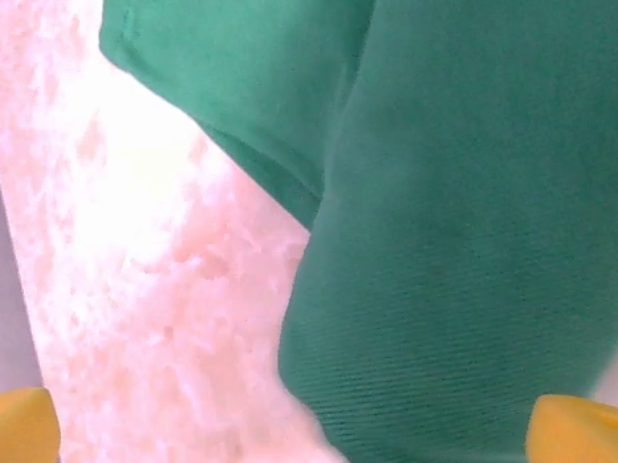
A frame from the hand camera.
How far does the pants at (471,277) sit to either side of the jaws? Round it. Use a full sentence. Taken left-right from the claw, the pants at (471,277) are located 4 cm to the right.
How far is the pants at (471,277) in front of your fingers, counting only the gripper's forward direction? Round it. Use a full sentence. Measured along the approach axis, the fingertips are short of the pants at (471,277) by 3 cm.
